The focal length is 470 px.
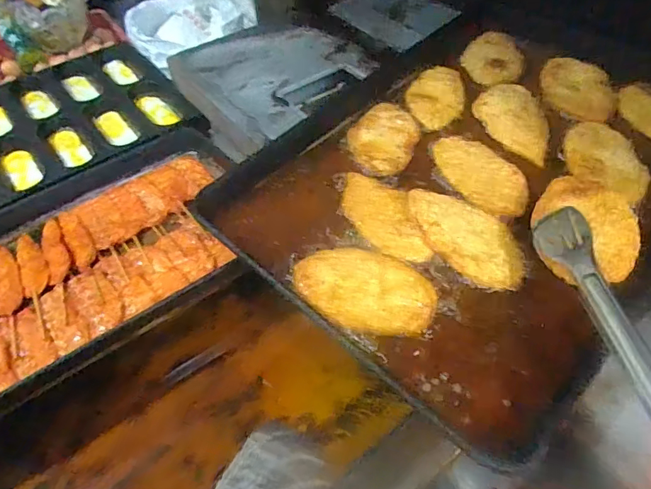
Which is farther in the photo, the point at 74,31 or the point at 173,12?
the point at 173,12

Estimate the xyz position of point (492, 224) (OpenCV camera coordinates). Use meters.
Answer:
(0.178, -0.022, 0.500)

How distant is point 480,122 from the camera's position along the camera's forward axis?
2.038 ft

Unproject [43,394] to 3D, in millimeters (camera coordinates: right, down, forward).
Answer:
(-338, 180, 565)

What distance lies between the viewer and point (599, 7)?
2.261 ft

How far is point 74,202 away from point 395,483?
0.715 m

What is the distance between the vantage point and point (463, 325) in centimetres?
43.3

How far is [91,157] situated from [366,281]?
730 millimetres

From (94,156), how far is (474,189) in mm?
755

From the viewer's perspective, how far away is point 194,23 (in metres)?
1.492

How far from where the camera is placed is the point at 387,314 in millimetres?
443

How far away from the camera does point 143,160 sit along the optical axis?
0.923m

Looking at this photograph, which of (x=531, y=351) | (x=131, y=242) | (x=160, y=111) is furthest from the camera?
(x=160, y=111)

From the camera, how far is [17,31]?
1271mm

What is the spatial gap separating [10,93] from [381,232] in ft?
4.020

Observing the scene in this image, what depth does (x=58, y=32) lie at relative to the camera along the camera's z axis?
1271mm

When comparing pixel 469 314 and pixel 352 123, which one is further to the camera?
pixel 352 123

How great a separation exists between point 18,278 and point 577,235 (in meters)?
0.771

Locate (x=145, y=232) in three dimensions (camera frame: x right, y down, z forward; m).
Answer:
(-0.298, -0.019, 0.781)

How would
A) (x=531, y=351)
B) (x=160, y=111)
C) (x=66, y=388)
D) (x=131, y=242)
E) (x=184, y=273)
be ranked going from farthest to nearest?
(x=160, y=111)
(x=131, y=242)
(x=184, y=273)
(x=66, y=388)
(x=531, y=351)

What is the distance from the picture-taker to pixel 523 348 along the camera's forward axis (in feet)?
1.391

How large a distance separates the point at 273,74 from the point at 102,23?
1.056 m

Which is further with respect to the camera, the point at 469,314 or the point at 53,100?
the point at 53,100
